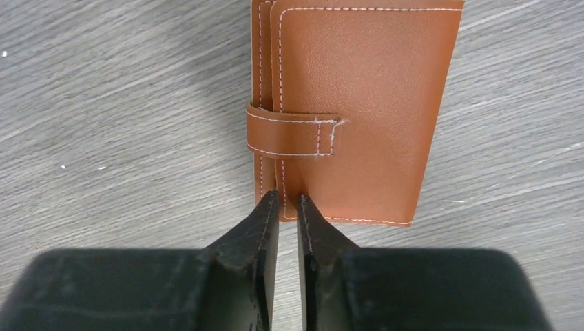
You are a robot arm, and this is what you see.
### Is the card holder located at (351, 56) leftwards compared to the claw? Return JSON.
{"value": false}

